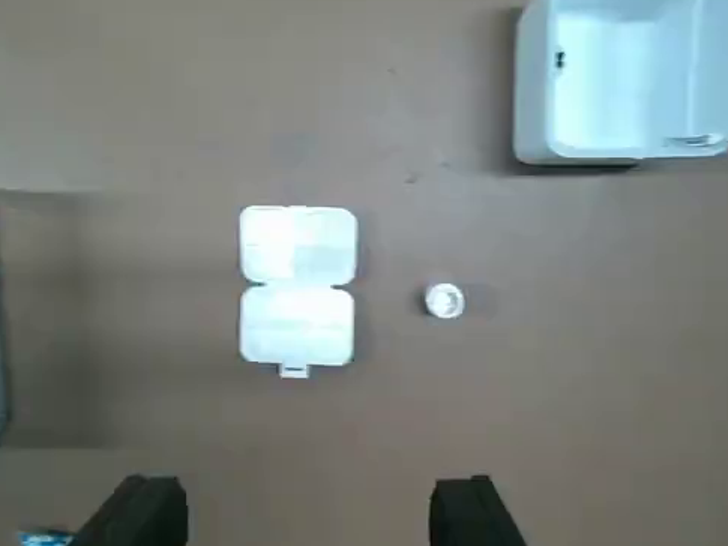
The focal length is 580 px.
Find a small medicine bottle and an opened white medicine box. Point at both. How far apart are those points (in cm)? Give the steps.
Small medicine bottle: at (443, 299), depth ≈ 56.5 cm
Opened white medicine box: at (294, 288), depth ≈ 57.3 cm
Gap across the image ≈ 14.5 cm
Depth gap = 57.3 - 56.5 = 0.8 cm
Straight-line distance = √(gap across the image² + depth gap²) = √(14.5² + 0.8²) = 14.5 cm
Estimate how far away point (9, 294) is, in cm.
59.5
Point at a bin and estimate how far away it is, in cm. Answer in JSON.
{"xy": [643, 59], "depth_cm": 53.8}
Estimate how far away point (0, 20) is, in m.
0.55
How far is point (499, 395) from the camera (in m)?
0.60
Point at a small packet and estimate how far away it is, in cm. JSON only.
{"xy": [42, 545], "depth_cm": 63.8}
